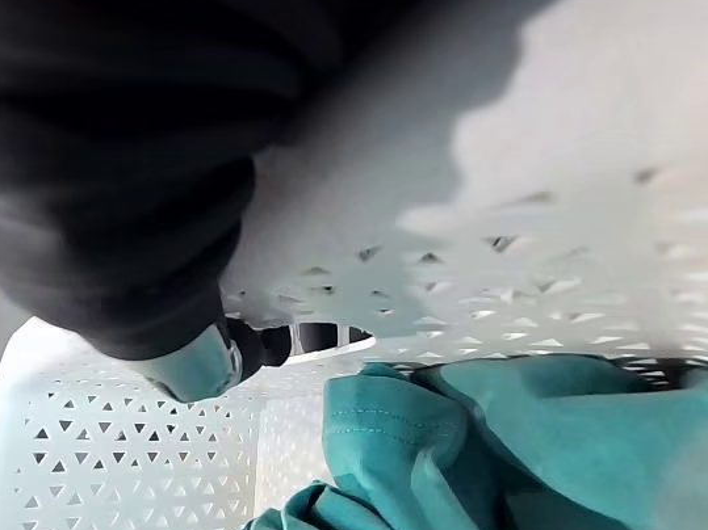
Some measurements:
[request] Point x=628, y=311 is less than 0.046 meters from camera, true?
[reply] no
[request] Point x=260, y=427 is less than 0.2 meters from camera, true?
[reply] no
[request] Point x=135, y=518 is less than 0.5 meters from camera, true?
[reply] yes
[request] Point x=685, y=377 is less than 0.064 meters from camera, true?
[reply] no
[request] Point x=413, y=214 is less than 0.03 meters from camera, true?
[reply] no
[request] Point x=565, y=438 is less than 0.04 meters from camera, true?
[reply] no
